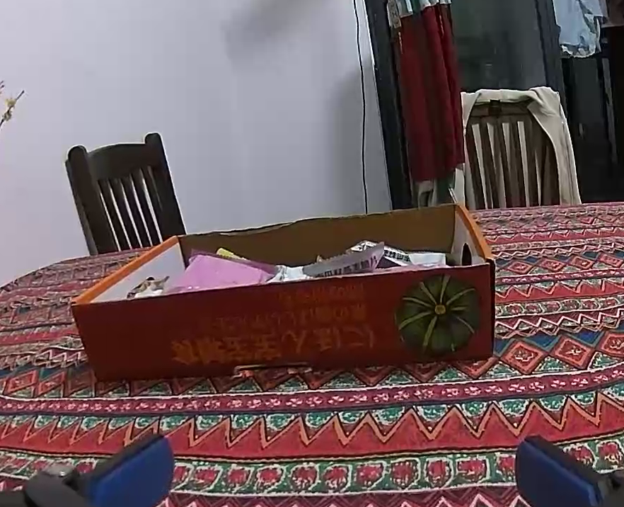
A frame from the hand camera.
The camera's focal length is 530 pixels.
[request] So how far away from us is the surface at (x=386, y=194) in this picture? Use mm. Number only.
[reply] 2124
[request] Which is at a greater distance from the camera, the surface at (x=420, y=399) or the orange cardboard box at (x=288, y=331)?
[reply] orange cardboard box at (x=288, y=331)
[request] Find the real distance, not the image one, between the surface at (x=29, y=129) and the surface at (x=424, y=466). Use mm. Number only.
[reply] 1023
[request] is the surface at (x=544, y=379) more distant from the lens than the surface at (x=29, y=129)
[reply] nope
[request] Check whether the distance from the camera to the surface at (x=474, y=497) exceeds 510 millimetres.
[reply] nope
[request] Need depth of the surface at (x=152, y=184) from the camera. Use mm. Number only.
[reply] 1389
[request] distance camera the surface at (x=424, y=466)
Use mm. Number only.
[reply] 245
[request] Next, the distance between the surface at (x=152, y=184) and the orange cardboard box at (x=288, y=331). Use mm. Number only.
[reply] 1136
